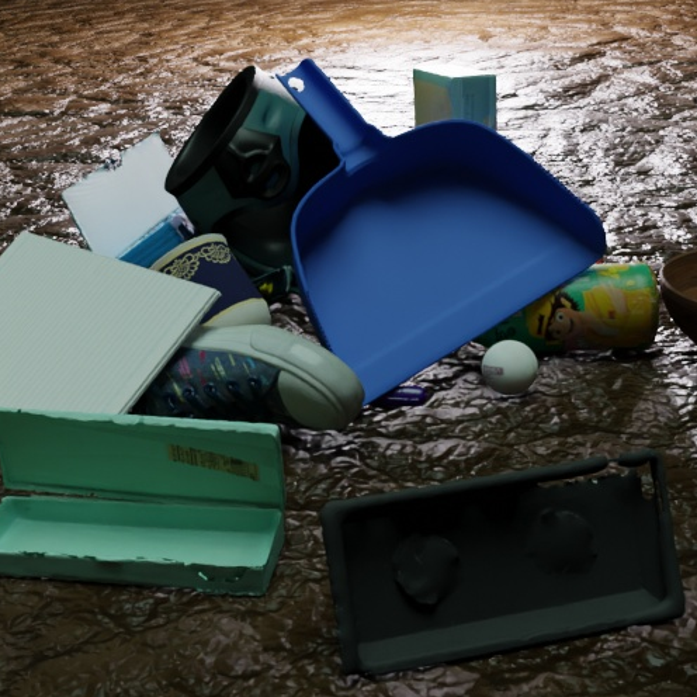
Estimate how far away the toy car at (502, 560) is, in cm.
69.7
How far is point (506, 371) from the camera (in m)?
0.927
